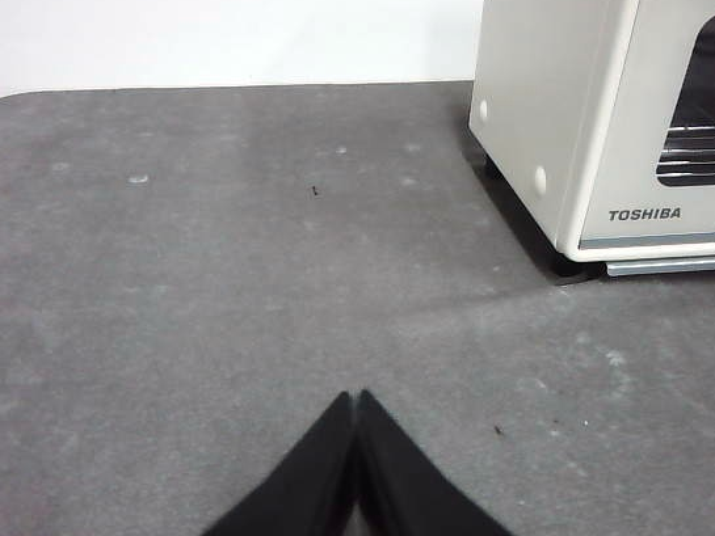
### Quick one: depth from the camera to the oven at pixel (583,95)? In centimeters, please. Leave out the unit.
30.4

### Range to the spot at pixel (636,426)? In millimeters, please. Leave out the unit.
275

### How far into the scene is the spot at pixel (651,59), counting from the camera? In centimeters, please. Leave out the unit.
27.9

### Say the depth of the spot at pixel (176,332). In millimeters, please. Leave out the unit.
330

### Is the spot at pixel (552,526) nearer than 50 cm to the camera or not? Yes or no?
yes

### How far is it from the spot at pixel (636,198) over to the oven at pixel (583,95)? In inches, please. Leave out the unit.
2.6

